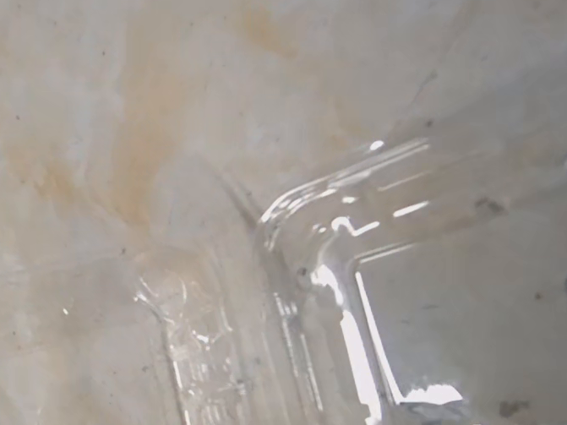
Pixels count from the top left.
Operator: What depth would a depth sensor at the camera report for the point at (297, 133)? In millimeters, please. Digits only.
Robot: 150
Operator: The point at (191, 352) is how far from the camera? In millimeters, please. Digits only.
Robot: 155
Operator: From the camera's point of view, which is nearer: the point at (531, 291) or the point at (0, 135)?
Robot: point at (531, 291)
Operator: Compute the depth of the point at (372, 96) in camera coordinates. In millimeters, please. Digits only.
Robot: 146
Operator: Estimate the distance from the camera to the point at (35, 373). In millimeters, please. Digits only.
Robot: 170
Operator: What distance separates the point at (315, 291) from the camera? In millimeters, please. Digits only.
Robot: 146
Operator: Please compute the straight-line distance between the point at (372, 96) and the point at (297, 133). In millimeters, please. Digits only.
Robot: 17
